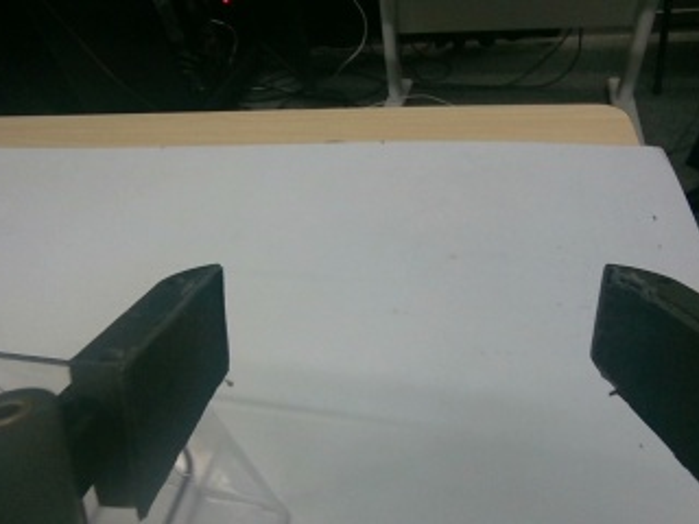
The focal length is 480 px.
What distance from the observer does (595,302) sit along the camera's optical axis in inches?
9.43

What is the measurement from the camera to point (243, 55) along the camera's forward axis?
70.21 inches

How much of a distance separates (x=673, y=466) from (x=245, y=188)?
0.990 ft

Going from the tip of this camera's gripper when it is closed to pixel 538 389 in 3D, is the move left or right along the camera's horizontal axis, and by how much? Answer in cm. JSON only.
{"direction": "right", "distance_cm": 7.3}

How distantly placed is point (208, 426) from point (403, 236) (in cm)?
15.3

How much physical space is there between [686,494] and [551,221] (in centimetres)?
15.7

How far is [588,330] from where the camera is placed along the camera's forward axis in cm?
22.9

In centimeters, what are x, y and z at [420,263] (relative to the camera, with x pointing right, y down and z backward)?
(4.2, 0.1, -27.7)

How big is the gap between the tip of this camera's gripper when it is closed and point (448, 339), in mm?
136

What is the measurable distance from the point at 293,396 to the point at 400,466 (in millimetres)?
61

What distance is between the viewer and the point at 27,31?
123.3cm

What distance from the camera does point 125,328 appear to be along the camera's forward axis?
71 mm

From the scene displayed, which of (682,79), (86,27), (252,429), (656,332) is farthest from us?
(682,79)

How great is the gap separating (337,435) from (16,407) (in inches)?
6.62

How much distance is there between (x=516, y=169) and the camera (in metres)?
0.32

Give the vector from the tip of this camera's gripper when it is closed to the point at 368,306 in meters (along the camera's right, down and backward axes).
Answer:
(-0.002, 0.018, -0.149)

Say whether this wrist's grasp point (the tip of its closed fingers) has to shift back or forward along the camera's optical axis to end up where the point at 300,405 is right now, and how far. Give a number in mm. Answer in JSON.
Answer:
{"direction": "forward", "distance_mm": 115}

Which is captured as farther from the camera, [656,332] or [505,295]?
[505,295]

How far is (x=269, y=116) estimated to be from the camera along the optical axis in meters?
0.47

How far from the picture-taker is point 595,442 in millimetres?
193

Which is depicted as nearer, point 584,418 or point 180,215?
point 584,418

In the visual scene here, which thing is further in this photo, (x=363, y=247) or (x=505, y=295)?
(x=363, y=247)

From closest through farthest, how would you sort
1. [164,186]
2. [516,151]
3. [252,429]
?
[252,429], [516,151], [164,186]

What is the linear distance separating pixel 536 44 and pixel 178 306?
1.94 m

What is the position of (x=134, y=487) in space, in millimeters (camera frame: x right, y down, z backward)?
(-29, 31, -66)

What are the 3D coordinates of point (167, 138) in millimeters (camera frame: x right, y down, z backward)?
(-175, -119, -463)

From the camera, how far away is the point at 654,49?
153.1cm
